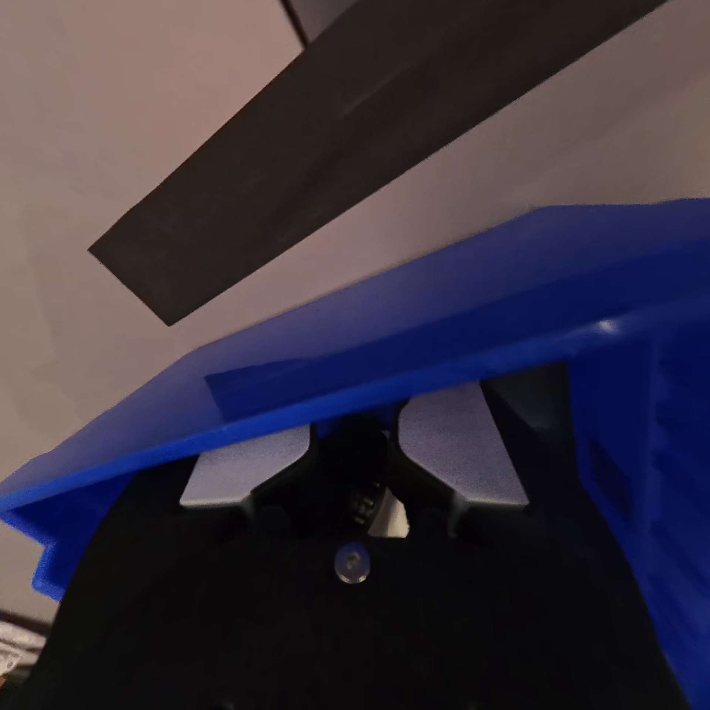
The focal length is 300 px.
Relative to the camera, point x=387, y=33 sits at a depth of 3.7 in.
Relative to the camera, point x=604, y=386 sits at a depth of 4.7 in.
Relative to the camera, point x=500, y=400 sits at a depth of 3.4 in.
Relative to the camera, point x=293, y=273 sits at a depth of 5.5 in.
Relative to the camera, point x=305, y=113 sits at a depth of 4.2 in.
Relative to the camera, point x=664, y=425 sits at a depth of 3.7 in.
